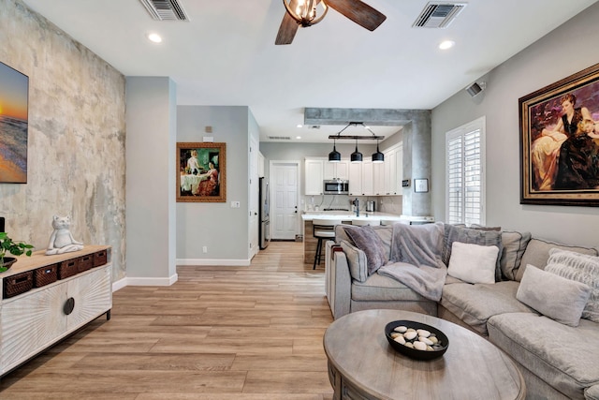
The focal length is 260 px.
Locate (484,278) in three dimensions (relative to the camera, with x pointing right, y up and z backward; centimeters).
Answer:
(170, -72, -241)

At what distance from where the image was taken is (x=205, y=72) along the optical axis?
133 inches

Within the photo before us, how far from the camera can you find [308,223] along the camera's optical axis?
4793 mm

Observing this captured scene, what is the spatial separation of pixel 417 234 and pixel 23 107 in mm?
3962

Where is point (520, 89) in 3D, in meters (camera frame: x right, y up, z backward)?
(2.43, 1.21, -2.87)

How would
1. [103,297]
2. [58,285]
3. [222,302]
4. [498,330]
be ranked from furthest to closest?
[222,302]
[103,297]
[58,285]
[498,330]

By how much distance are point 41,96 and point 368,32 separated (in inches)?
123

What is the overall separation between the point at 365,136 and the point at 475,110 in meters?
2.92

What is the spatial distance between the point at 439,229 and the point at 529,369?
1722mm

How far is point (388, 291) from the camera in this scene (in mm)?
2455

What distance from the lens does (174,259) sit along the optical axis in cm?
379

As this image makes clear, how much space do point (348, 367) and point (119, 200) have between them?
356 centimetres

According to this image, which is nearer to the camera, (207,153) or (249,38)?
(249,38)

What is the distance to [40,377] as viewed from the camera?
1.78m

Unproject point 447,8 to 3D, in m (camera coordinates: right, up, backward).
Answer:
(1.24, 1.60, -2.20)

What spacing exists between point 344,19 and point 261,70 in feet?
4.30

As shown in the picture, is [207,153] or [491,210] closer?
[491,210]

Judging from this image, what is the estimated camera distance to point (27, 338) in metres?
1.78

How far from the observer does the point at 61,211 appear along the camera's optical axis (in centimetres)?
263

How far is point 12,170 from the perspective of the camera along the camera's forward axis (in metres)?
2.13

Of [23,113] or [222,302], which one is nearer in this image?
[23,113]

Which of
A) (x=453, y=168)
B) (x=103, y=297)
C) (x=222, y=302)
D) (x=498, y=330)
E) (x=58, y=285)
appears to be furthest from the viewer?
(x=453, y=168)

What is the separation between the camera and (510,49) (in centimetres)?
282
